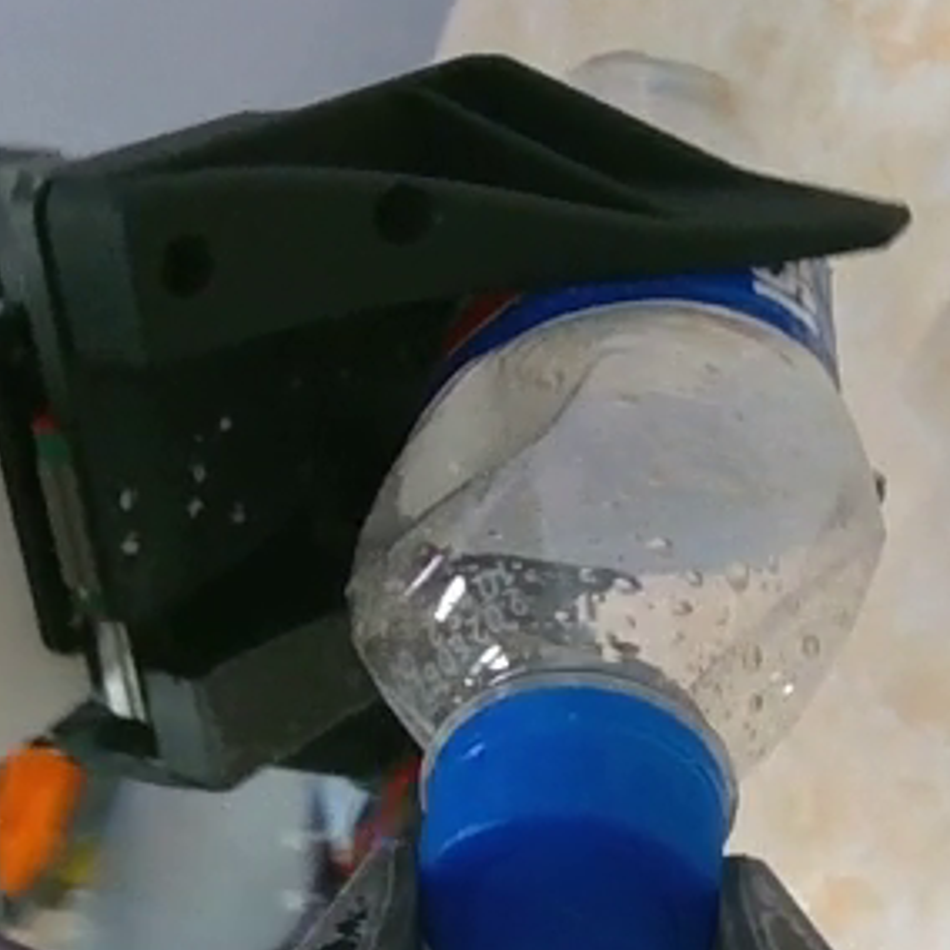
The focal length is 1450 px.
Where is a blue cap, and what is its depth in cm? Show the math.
Location: (577, 784)
Opposite edges: (421, 830), (717, 867)
Size in the image = √((717 - 421)² + (867 - 830)²) = 298 px
Physical size ≈ 2.8 cm
Distance = focal length · physical size / size in the image = 1450 · 2.8 / 298 = 13.6 cm
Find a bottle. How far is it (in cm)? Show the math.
Location: (617, 550)
Opposite edges: (375, 675), (854, 621)
Size in the image = √((854 - 375)² + (675 - 621)²) = 482 px
Physical size ≈ 5.8 cm
Distance = focal length · physical size / size in the image = 1450 · 5.8 / 482 = 17.4 cm
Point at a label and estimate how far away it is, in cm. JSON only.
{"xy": [774, 299], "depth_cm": 21.1}
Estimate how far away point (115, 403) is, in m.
0.185
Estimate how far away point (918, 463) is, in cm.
33.7
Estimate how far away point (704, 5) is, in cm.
45.1
